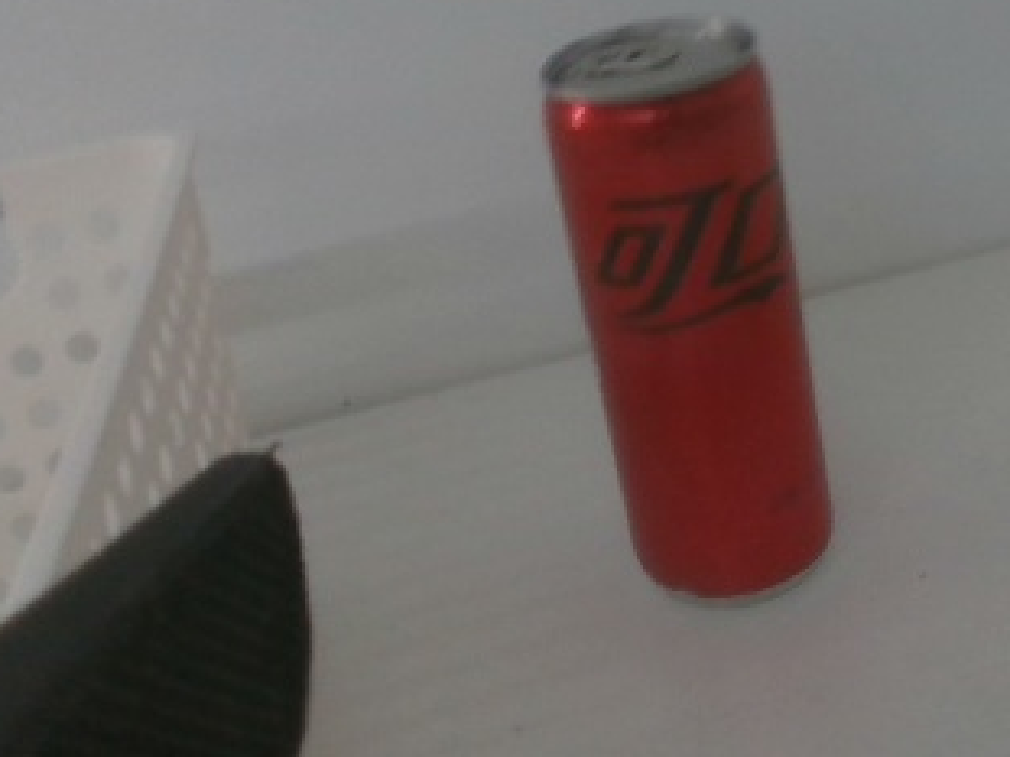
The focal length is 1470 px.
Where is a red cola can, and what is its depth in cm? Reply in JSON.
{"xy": [657, 92], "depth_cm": 34.3}
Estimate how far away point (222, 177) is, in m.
0.514
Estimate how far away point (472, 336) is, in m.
0.554
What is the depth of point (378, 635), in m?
0.427
